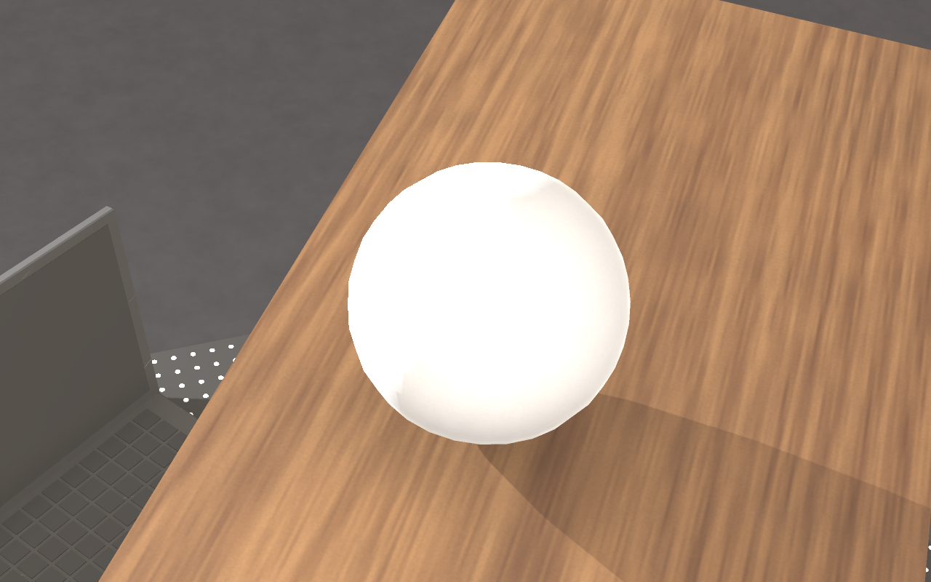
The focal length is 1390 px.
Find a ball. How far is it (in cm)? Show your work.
Position in the image: (489, 303)
Opposite edges: (348, 303), (630, 303)
Size in pixels = 630 - 348 = 282 px
Actual size: about 6.4 cm
Depth = focal length * actual size / size in pixels = 1390 * 6.4 / 282 = 31.5 cm
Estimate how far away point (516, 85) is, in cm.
45.3
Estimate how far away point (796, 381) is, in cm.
36.7
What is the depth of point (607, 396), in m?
0.36
